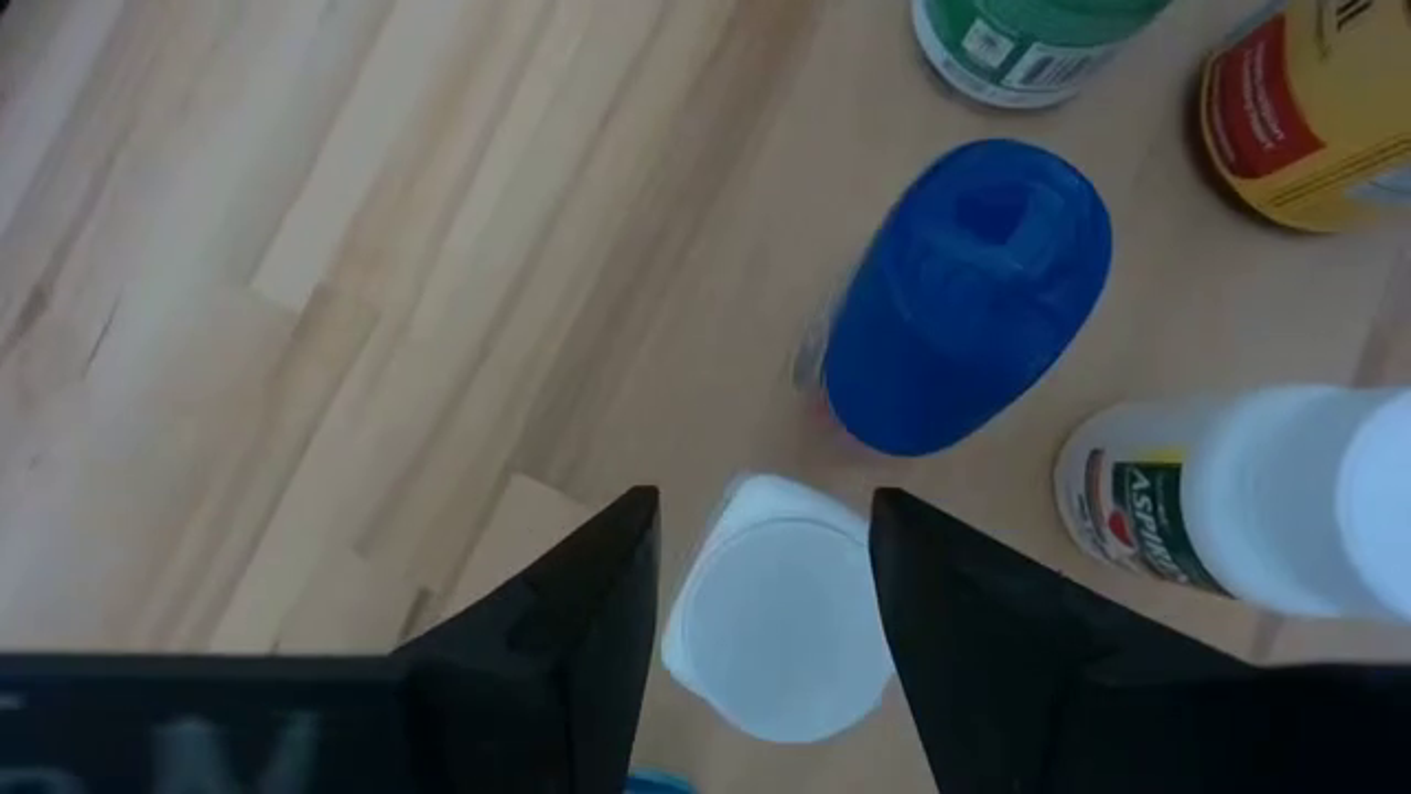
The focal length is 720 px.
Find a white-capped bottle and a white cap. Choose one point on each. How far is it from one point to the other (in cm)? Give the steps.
White-capped bottle: pixel (1237, 495), depth ≈ 14.8 cm
White cap: pixel (777, 640), depth ≈ 12.6 cm
Offset across the image ≈ 10.1 cm
Depth offset = 14.8 - 12.6 = 2.2 cm
Total distance = √(offset across the image² + depth offset²) = √(10.1² + 2.2²) = 10.3 cm
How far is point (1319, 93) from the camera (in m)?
0.177
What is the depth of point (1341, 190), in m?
0.191
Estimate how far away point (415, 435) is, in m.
0.254
